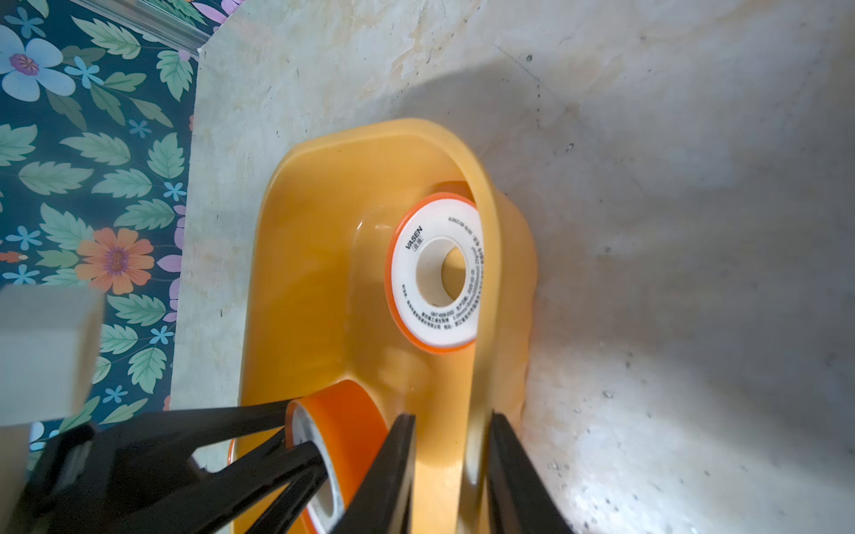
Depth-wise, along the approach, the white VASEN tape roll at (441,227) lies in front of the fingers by 2.6 in.
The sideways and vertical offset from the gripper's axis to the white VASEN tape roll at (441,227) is 0.0 in to the right and 1.6 in up.
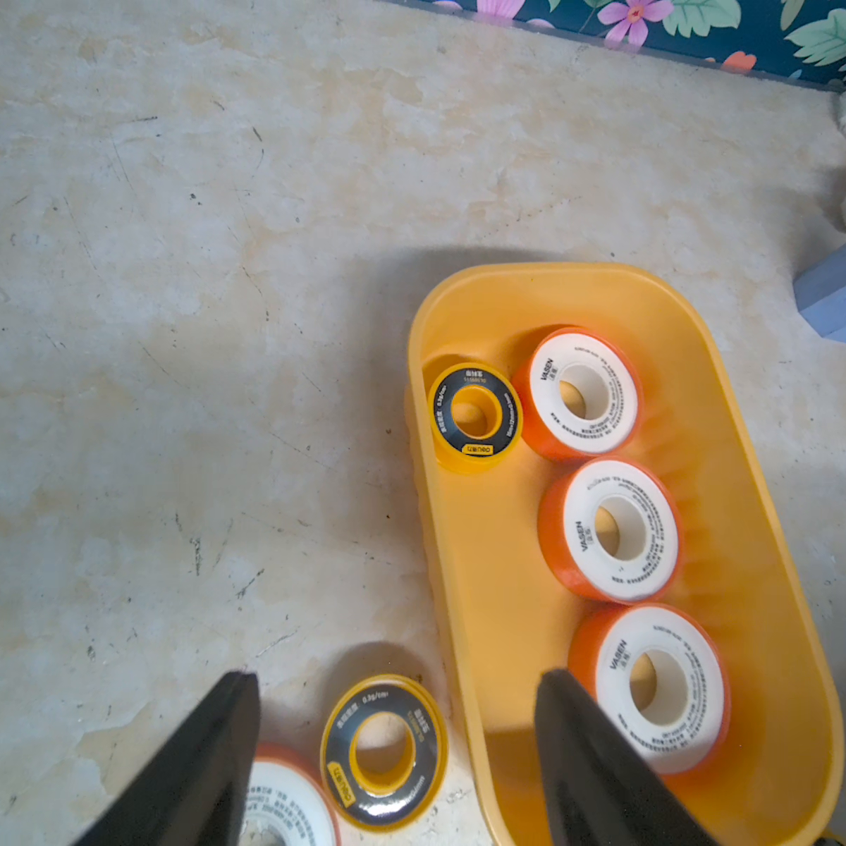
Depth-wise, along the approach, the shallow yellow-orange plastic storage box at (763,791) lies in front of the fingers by 1.8 in.
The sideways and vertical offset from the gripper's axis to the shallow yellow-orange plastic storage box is 5.7 in to the right and 4.9 in down.
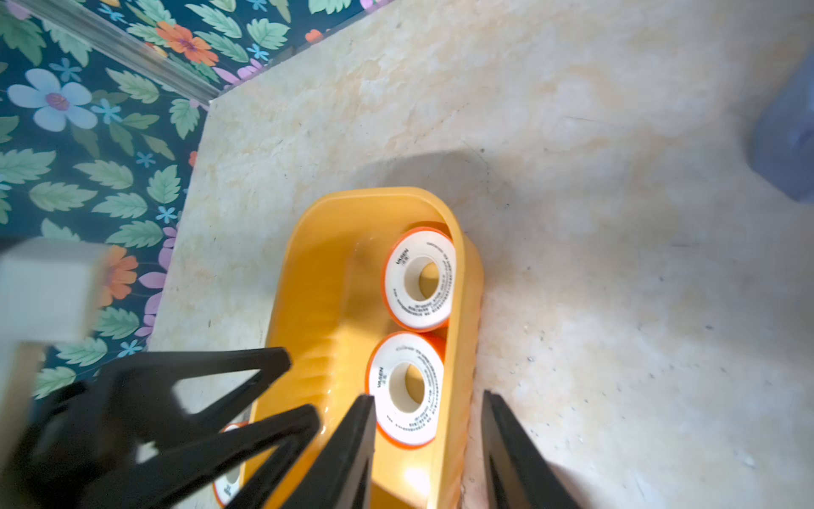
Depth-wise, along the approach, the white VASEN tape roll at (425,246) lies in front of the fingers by 4.7 in.
